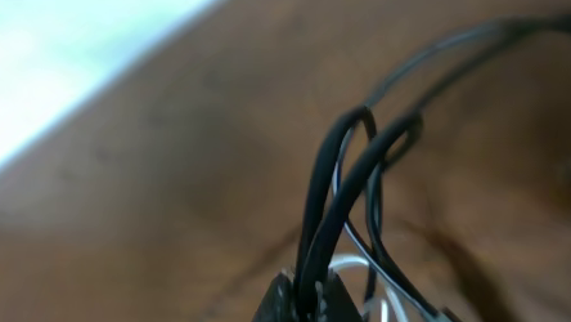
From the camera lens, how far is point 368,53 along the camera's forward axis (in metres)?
0.316

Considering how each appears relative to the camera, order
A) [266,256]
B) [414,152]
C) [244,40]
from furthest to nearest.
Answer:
1. [244,40]
2. [266,256]
3. [414,152]

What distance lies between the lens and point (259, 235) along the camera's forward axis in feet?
1.082

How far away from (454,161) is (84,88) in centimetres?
51.4

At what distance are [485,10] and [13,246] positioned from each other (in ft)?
2.187

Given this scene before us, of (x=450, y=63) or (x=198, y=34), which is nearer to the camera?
(x=450, y=63)

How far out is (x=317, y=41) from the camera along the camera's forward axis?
354 millimetres

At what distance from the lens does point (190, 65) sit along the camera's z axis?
0.463m

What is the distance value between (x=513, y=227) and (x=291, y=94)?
0.657 ft

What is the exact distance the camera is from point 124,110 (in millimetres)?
527

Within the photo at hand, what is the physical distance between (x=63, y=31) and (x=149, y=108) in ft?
0.438

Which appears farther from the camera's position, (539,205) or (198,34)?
(198,34)

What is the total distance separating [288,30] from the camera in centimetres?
38.0

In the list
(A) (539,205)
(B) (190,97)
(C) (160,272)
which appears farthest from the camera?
(B) (190,97)

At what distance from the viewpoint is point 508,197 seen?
225 millimetres

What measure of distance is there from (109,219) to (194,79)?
0.603 ft

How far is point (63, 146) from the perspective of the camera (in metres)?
0.611

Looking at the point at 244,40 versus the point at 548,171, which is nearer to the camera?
the point at 548,171

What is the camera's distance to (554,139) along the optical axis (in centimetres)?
21.9

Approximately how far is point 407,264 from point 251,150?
6.68 inches

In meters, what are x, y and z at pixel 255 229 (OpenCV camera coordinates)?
(-0.024, 0.055, 0.333)

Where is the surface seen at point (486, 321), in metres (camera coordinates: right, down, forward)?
(0.106, 0.084, 0.214)

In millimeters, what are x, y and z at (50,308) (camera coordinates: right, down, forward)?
(-275, 173, 495)
